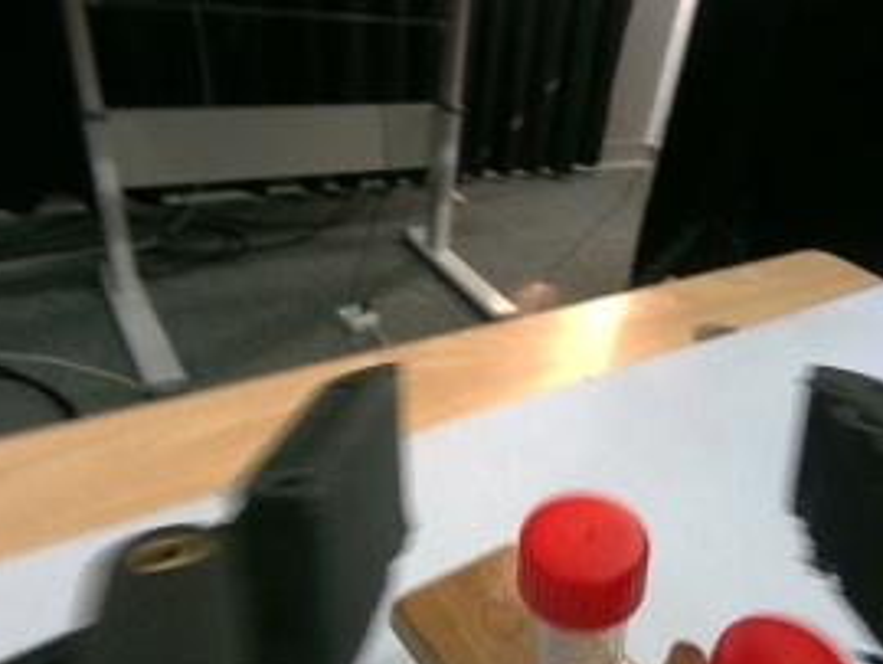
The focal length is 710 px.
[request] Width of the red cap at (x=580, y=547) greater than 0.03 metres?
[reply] no
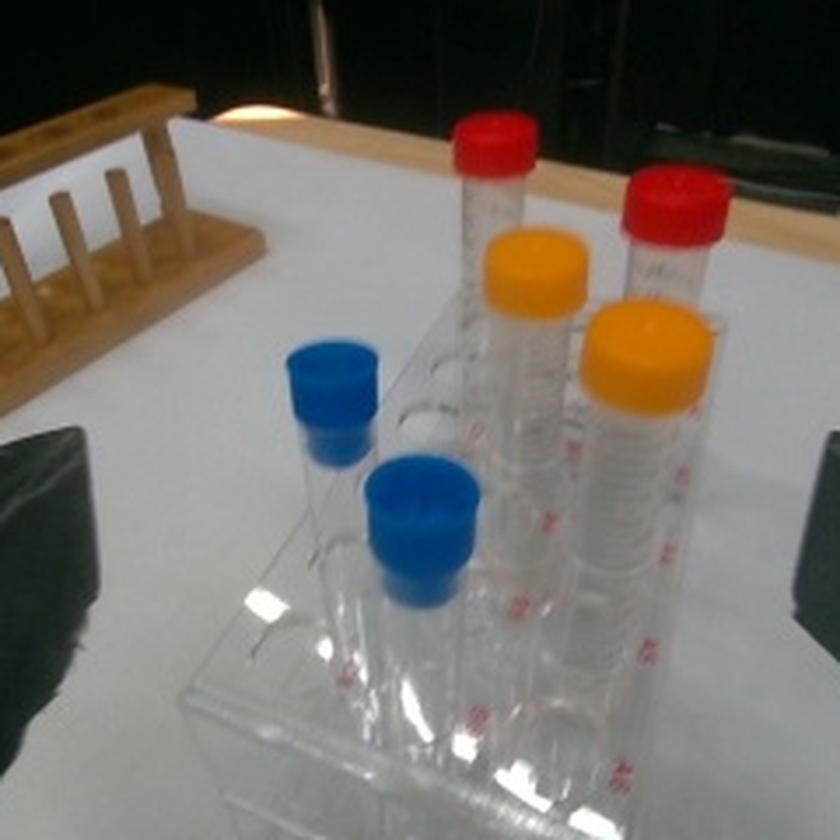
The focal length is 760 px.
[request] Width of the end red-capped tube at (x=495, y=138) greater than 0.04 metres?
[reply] no
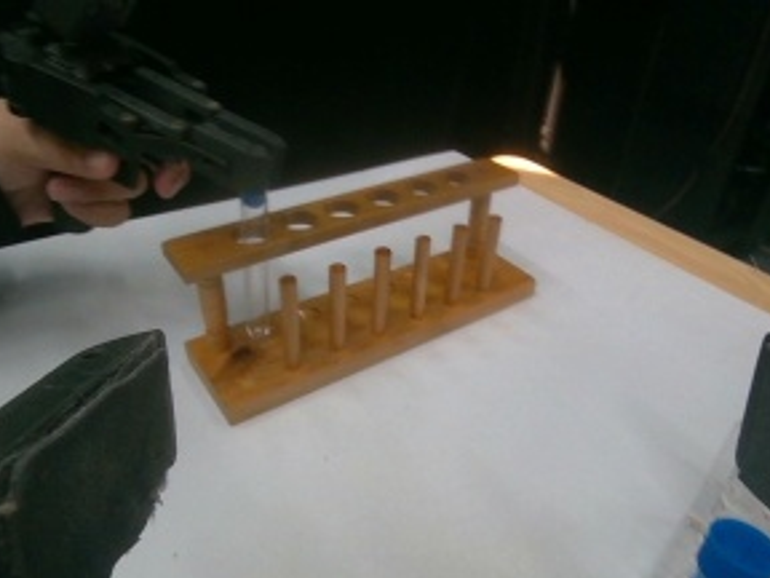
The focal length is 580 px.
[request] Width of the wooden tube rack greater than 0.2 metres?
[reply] no
